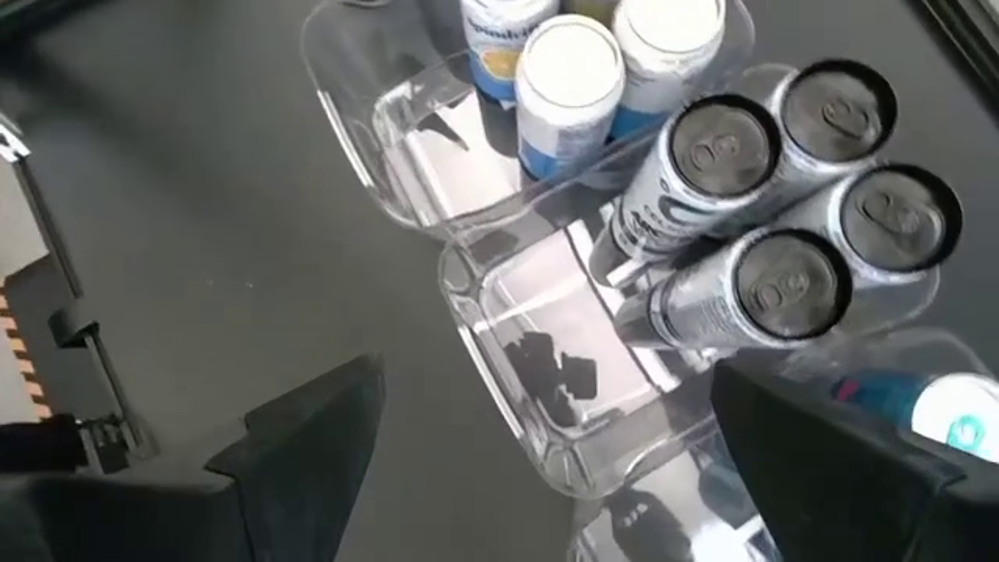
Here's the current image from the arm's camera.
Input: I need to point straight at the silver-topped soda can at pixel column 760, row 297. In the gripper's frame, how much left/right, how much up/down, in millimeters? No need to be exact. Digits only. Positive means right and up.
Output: [111, -32]
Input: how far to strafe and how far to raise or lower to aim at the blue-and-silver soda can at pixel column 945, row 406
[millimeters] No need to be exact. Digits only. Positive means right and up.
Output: [205, -84]
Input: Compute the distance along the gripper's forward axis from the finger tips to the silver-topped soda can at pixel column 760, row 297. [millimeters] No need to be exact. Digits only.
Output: 122
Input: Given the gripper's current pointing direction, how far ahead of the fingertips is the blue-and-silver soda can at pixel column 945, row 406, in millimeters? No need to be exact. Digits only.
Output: 110
